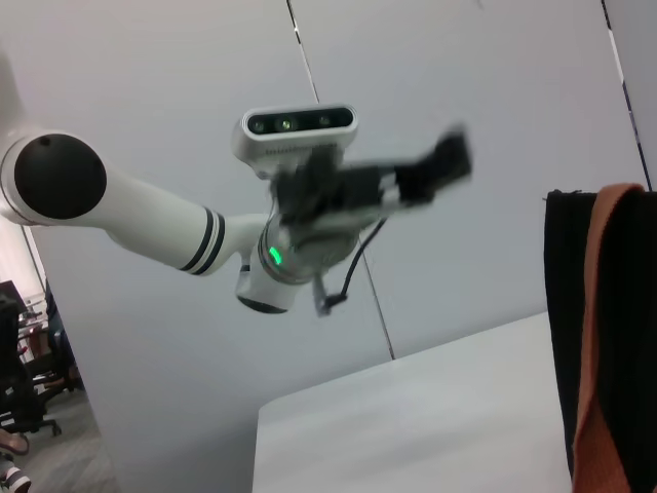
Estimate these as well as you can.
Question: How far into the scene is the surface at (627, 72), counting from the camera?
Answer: 32.2 in

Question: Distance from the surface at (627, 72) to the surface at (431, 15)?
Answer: 10.6 in

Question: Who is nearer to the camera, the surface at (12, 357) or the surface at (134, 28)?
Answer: the surface at (134, 28)

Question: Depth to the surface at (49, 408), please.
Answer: 176.9 in

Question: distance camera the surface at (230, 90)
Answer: 30.2 in

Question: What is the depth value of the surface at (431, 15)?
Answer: 31.1 in

